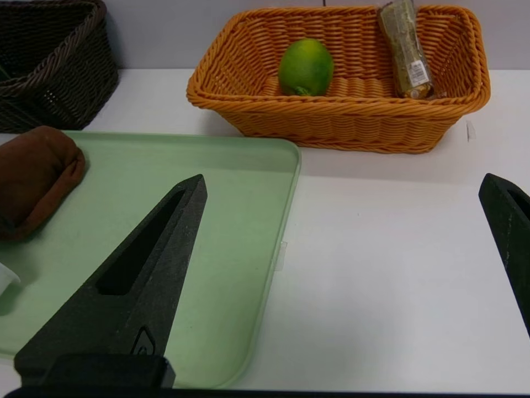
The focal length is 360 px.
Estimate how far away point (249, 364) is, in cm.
27.4
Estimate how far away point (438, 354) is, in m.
0.266
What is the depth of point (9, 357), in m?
0.293
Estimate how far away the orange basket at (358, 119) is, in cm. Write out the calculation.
Actual size ~ 29.6 cm
Edges: (188, 83), (488, 78)
Size in the image = sqrt((488 - 188)**2 + (83 - 78)**2) = 300 px
Depth = focal length * actual size / size in the image = 360 * 29.6 / 300 = 35.5 cm
